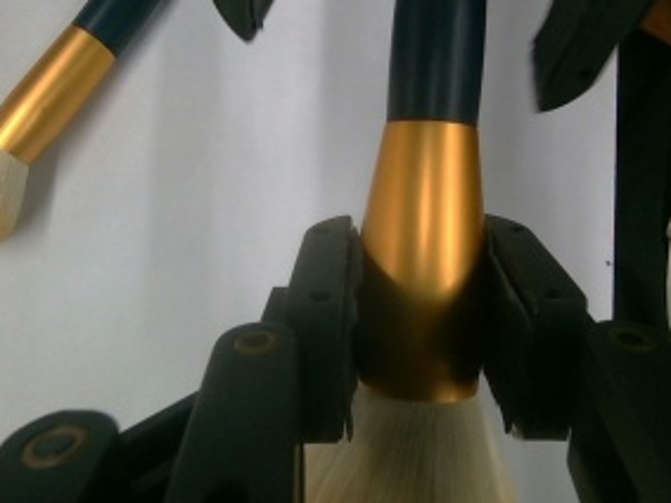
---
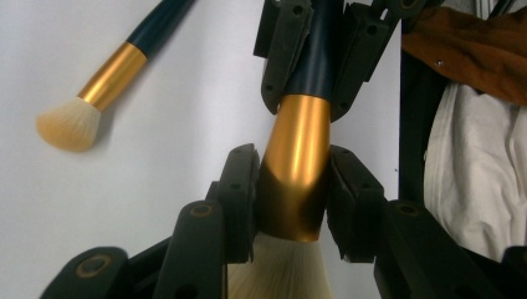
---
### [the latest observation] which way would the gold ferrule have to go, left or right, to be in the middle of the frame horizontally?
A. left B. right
B

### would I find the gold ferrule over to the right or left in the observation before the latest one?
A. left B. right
A

